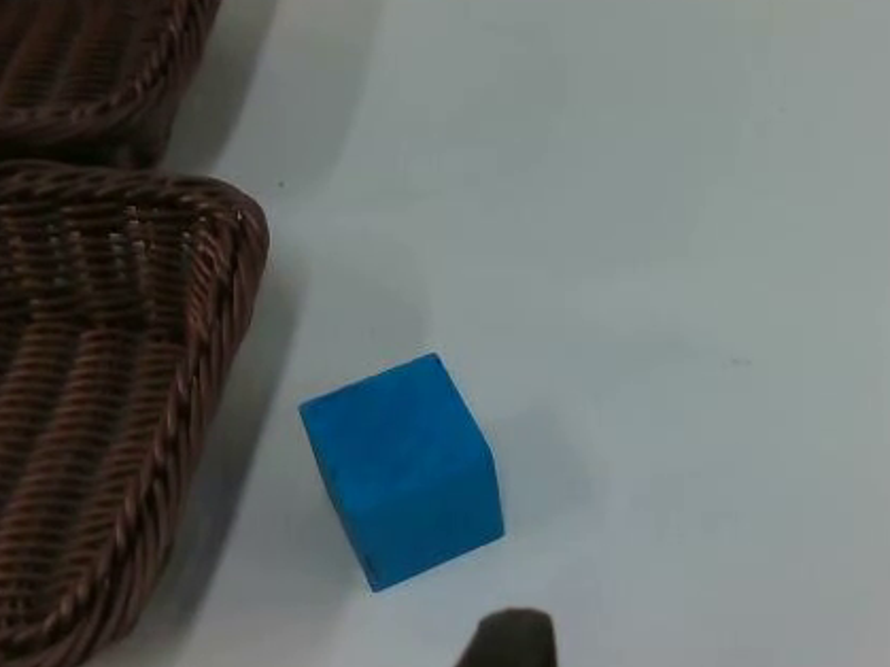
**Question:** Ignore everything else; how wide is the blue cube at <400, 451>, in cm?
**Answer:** 5.1 centimetres

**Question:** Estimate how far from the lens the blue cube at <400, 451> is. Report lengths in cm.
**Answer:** 41.1 centimetres

